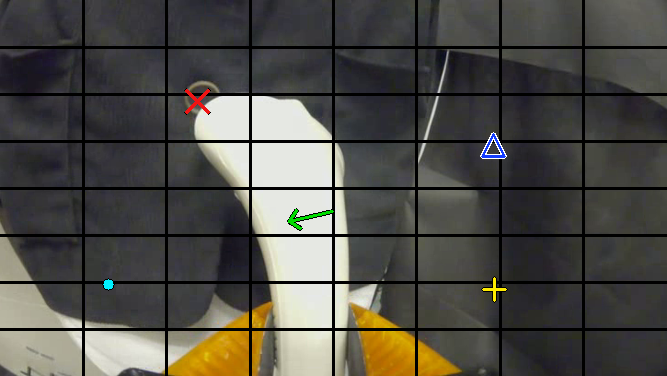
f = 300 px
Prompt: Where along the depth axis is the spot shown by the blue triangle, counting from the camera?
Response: 0.707 m.

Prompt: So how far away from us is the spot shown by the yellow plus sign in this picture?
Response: 0.727 m.

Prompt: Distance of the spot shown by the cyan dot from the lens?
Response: 0.158 m.

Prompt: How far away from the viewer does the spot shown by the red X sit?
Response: 0.167 m.

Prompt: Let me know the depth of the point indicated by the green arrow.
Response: 0.127 m.

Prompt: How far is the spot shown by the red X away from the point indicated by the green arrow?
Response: 0.111 m.

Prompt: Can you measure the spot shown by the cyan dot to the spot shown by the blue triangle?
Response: 0.837 m.

